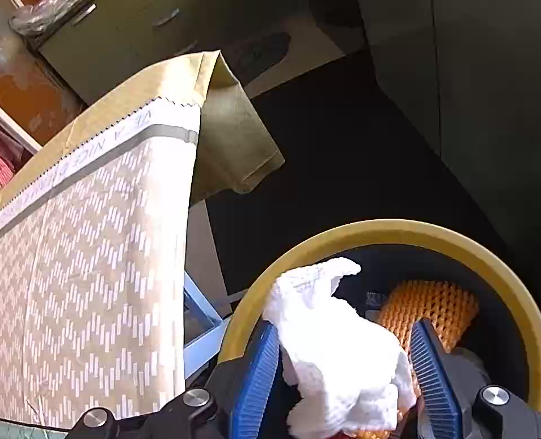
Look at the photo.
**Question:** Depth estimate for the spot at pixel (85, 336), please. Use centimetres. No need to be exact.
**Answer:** 26

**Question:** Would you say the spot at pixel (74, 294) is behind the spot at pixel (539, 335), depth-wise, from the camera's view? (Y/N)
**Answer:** Y

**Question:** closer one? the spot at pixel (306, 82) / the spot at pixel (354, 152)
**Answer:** spot at pixel (354, 152)

